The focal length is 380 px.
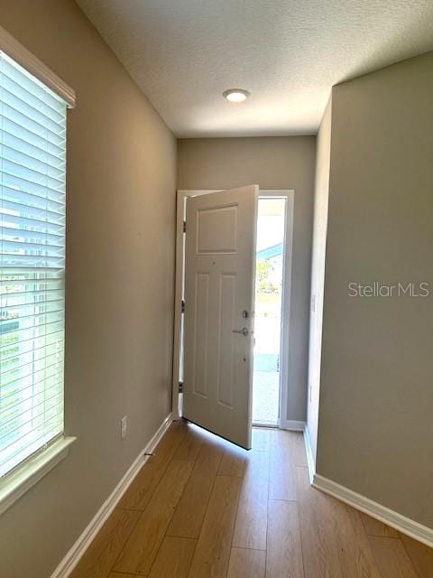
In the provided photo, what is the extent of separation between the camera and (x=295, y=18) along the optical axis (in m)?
1.65

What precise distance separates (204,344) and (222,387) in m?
0.37

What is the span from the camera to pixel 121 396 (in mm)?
2215

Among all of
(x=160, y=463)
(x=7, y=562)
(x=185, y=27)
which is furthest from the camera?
(x=160, y=463)

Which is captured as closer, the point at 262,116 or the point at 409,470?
the point at 409,470

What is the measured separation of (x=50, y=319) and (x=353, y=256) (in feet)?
5.32

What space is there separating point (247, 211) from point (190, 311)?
0.97 metres

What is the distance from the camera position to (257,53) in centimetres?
193

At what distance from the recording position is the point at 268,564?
174cm

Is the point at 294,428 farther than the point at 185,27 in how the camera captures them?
Yes

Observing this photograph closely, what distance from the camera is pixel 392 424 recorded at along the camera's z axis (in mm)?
2086

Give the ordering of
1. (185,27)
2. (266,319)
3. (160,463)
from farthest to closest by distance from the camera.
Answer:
(266,319) > (160,463) > (185,27)

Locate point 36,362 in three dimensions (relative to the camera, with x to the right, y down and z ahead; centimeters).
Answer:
(-68, 28, 145)

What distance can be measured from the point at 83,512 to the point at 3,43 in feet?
6.21

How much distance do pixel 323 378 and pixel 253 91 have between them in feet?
5.92

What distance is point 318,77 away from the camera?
2164 mm

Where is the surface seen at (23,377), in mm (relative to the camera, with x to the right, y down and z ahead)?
(-691, 316, 1372)

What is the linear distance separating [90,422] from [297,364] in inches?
73.4

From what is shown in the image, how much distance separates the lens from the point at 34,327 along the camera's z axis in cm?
143

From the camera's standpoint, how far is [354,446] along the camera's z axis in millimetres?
2209

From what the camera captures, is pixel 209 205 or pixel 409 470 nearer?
pixel 409 470

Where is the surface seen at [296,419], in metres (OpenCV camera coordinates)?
(0.67, 1.10, 3.22)

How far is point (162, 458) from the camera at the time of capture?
267 centimetres
